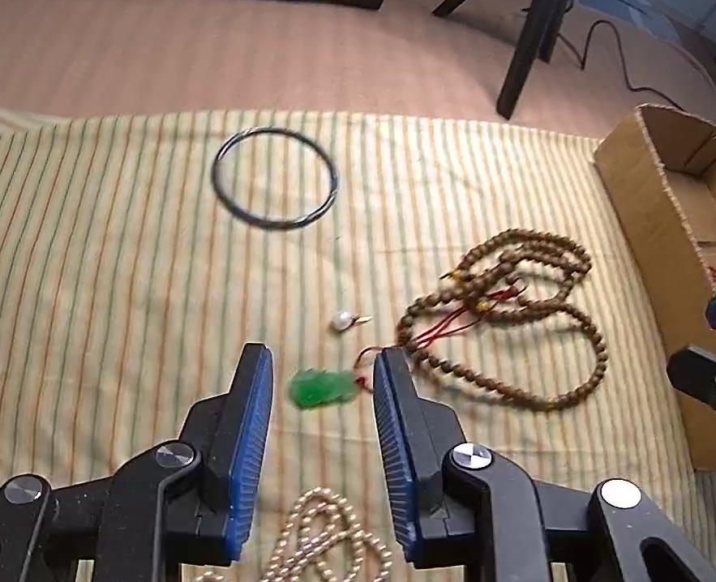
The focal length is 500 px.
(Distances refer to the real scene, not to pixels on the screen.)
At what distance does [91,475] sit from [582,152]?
15.30 inches

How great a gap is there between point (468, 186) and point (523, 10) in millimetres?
292

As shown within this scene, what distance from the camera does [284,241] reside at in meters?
0.25

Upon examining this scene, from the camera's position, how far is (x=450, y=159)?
12.24 inches

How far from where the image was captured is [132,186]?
242mm

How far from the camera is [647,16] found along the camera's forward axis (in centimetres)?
61.7

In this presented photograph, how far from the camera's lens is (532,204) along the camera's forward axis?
0.31 metres

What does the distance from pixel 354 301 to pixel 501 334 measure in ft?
0.27

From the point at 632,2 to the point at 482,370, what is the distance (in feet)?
2.41

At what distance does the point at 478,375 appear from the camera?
24.0cm

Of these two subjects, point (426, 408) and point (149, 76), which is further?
point (149, 76)

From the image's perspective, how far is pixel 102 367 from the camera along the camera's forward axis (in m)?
0.20

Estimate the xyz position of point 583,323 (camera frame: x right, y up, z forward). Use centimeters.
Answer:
(13.5, -2.2, 27.8)

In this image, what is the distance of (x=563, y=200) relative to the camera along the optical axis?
325 millimetres

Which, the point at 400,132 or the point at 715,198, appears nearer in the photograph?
the point at 400,132

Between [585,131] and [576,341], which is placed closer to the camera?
[576,341]

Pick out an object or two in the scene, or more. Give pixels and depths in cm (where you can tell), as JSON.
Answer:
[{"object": "black tripod", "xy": [538, 6], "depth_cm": 30.8}, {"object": "small pearl earring", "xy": [345, 319], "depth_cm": 24.0}, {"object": "long brown bead necklace", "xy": [512, 319]}, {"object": "dark bangle", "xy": [278, 178]}, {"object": "pearl strand", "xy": [302, 558]}, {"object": "green pendant", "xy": [319, 389], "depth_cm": 22.5}]

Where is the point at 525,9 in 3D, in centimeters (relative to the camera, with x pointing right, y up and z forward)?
(18.6, 29.3, 45.1)
